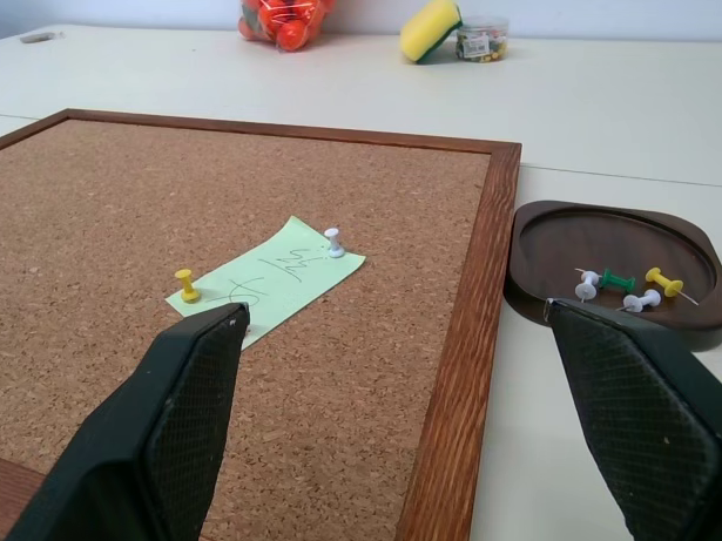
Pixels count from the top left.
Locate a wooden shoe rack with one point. No wooden shoe rack in view, so I can't say.
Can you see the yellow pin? Yes.
